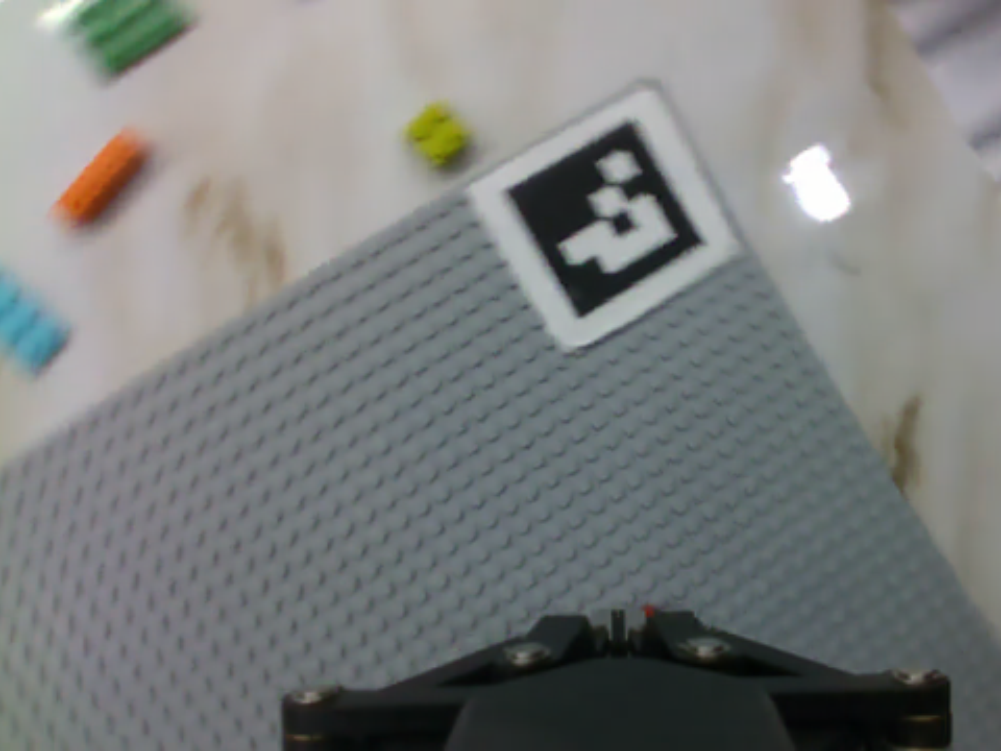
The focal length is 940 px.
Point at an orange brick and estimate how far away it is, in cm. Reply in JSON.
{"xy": [119, 159], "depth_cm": 29.4}
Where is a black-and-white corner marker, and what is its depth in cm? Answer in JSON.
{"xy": [601, 217], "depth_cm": 31.5}
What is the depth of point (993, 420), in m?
0.332
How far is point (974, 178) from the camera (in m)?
0.331
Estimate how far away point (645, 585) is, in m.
0.317
